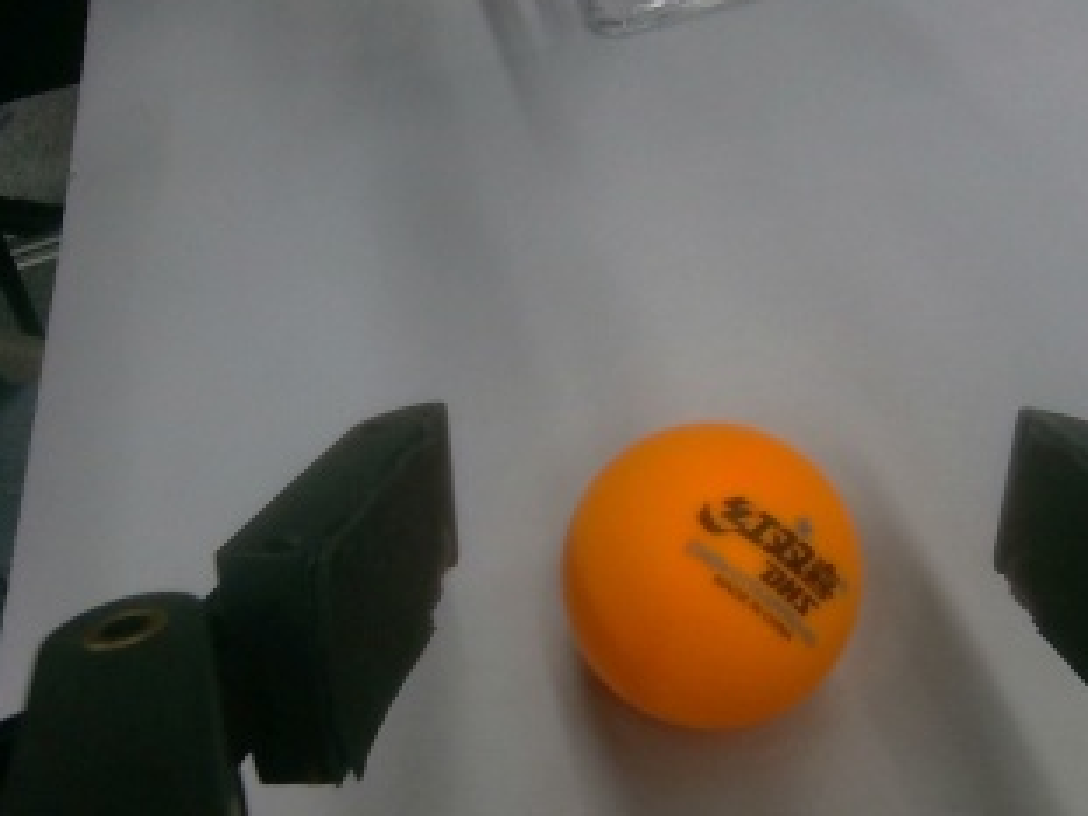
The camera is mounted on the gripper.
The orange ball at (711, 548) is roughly 3.6 centimetres across.
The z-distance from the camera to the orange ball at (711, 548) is 8.2 centimetres.
